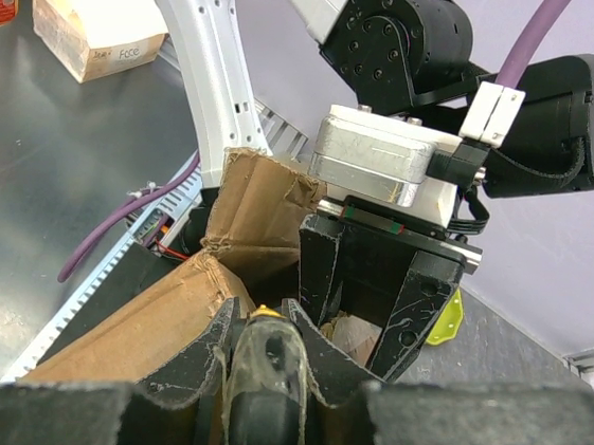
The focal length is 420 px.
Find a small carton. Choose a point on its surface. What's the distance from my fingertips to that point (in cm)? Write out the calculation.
Where the fingertips would meet: pixel (261, 312), depth ≈ 14.9 cm
Small carton: pixel (100, 37), depth ≈ 50.0 cm
Forward = object depth - fingertip depth = 50.0 - 14.9 = 35.1 cm
Right of the fingertips ≈ -20.2 cm
Down from the fingertips ≈ -28.6 cm
Distance = sqrt(forward^2 + right^2 + down^2) = sqrt(35.1^2 + (-20.2)^2 + (-28.6)^2) = 49.6 cm
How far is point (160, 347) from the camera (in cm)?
20.6
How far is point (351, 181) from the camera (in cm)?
15.5
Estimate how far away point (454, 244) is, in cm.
19.2
